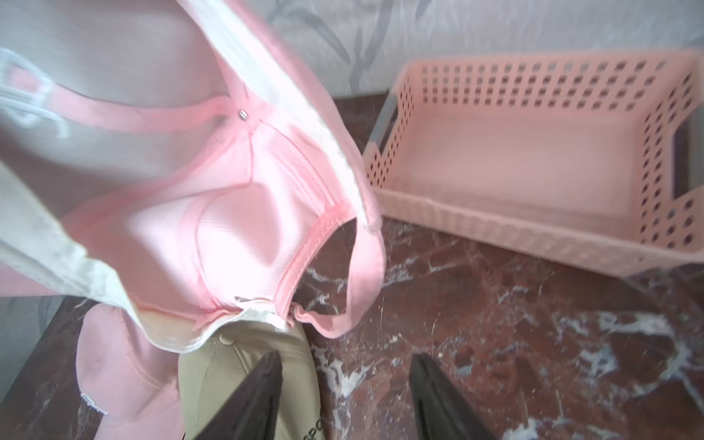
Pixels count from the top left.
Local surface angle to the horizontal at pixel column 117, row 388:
40°
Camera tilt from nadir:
32°
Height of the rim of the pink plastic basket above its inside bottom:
73 millimetres
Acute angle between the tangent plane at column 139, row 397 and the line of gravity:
26°
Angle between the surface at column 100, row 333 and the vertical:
75°
